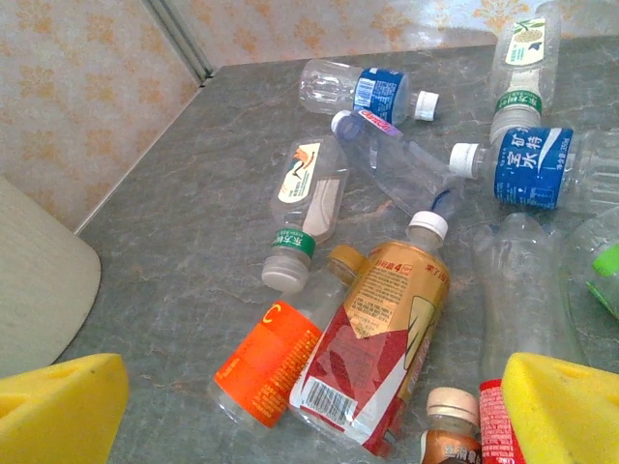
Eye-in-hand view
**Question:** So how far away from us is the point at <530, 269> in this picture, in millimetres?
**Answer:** Close to 260 millimetres.

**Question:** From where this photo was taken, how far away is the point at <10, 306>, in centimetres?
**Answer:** 37.2 centimetres.

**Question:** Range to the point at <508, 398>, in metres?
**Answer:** About 0.092 metres from the camera.

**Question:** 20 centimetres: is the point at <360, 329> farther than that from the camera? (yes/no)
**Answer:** Yes

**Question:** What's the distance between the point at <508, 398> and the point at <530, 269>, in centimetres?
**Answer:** Estimated: 19.7 centimetres.

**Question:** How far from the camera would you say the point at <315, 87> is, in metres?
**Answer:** The depth is 0.445 metres.

